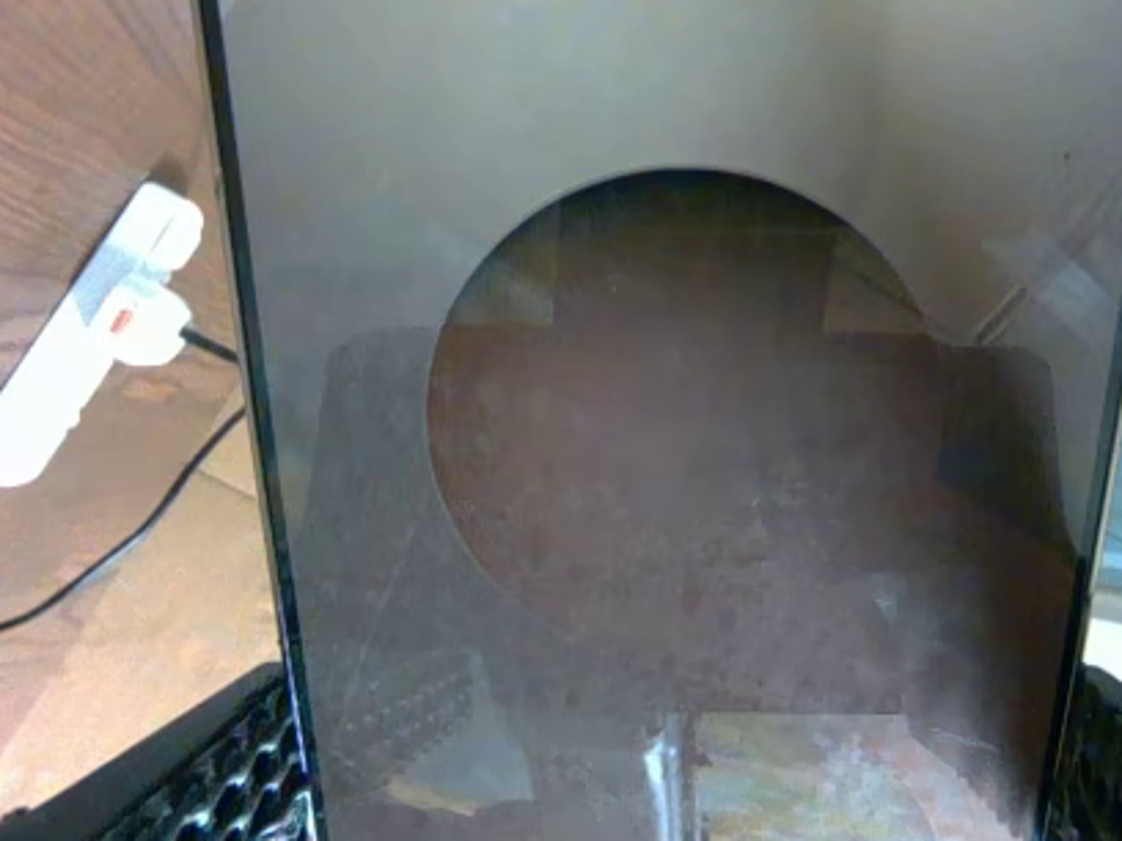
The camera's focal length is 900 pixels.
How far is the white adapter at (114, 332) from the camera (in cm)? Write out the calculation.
Actual size ≈ 21.0 cm
Opposite edges: (13, 485), (196, 210)
Size in the image = sqrt((196 - 13)^2 + (485 - 210)^2) = 330 px
Depth = focal length * actual size / size in the image = 900 * 21.0 / 330 = 57.3 cm
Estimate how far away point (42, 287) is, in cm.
52.0
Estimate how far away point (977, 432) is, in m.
0.084
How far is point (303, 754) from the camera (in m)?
0.092
